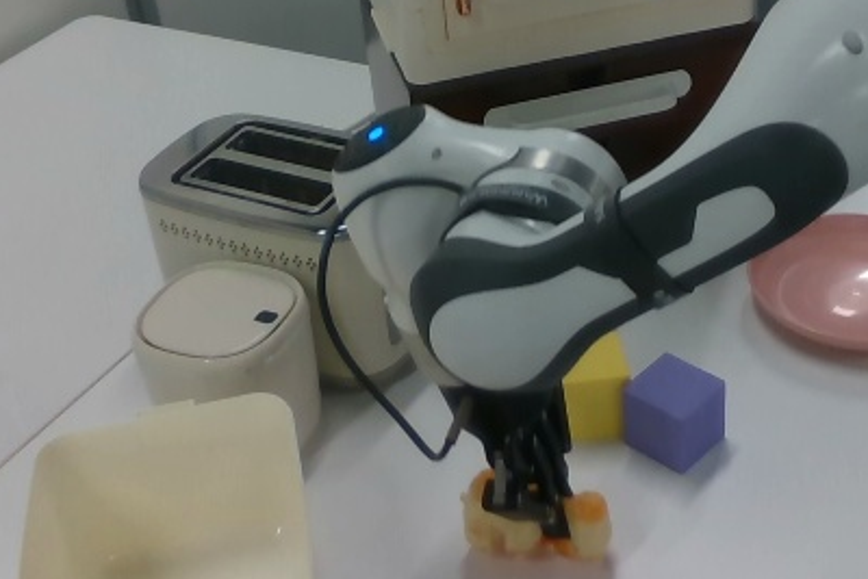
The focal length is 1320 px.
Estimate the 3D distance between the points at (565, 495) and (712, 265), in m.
0.375
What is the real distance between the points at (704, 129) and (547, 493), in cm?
38.1
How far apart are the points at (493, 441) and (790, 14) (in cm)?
38.4
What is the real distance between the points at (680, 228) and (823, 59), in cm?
10.6
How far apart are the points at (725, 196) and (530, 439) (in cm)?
33.8
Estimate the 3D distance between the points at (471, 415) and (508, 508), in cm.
6.9
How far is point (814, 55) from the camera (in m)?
0.629
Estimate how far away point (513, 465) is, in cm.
90.2
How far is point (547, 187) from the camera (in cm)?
75.7
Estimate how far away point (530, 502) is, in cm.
91.1
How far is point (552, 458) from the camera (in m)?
0.963
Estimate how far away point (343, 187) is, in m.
0.802
